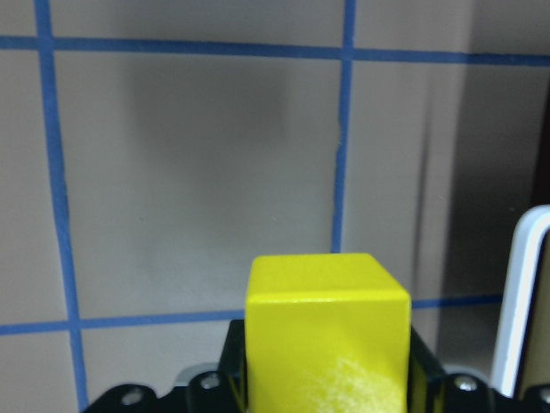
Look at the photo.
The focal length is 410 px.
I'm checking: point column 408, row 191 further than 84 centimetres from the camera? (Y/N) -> N
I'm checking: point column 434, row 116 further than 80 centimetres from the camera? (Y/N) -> N
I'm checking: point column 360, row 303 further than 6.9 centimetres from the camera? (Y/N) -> Y
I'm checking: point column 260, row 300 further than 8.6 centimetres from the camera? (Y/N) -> Y
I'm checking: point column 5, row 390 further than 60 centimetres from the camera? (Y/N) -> N
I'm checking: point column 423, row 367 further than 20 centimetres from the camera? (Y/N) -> N
